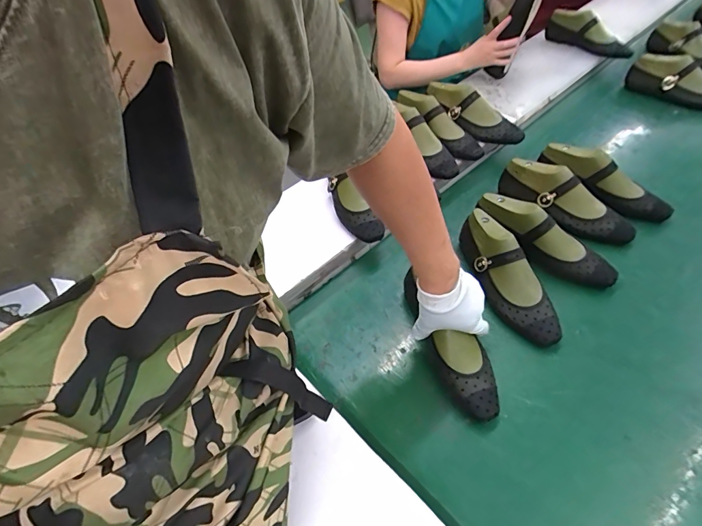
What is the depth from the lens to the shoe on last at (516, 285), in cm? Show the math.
Edges: (472, 211), (547, 346)
Actual size across the view ≈ 28.7 cm
Apparent size = √((547 - 472)² + (346 - 211)²) = 154 px
Focal length ≈ 390 px
Distance = focal length × actual size / apparent size = 390 × 28.7 / 154 = 72.7 cm
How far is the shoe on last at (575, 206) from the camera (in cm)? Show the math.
Edges: (506, 165), (634, 236)
Actual size across the view ≈ 31.6 cm
Apparent size = √((634 - 506)² + (236 - 165)²) = 146 px
Distance = focal length × actual size / apparent size = 390 × 31.6 / 146 = 84.4 cm
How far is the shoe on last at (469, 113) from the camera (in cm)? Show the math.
Edges: (439, 82), (509, 144)
Actual size across the view ≈ 24.4 cm
Apparent size = √((509 - 439)² + (144 - 82)²) = 94 px
Distance = focal length × actual size / apparent size = 390 × 24.4 / 94 = 101.2 cm
